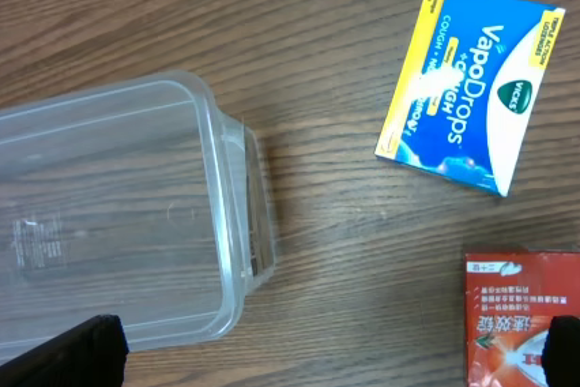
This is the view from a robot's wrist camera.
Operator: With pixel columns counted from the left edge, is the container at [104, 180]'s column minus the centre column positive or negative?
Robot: negative
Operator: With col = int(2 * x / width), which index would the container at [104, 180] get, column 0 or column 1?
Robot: column 0
